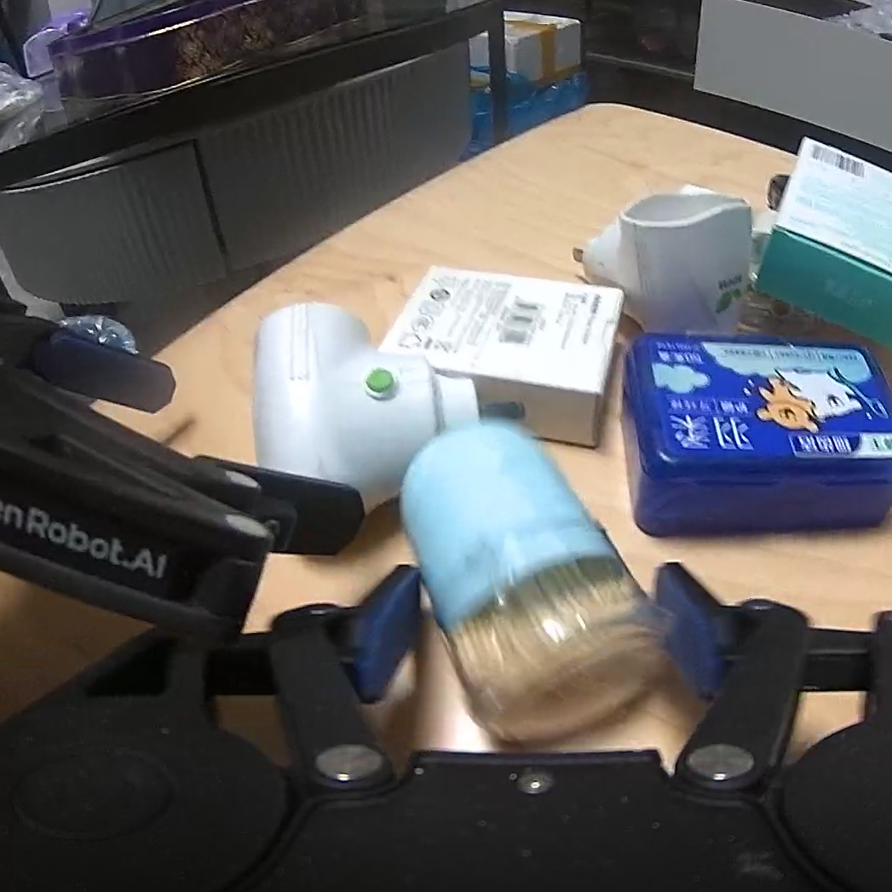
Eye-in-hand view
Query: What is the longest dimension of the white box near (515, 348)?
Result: 2.9 in
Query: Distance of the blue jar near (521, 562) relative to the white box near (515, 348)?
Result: 3.8 in
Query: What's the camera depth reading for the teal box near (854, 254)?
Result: 7.7 in
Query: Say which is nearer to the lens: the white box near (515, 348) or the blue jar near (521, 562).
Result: the blue jar
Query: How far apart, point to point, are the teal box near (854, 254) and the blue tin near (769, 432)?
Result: 3.1 in
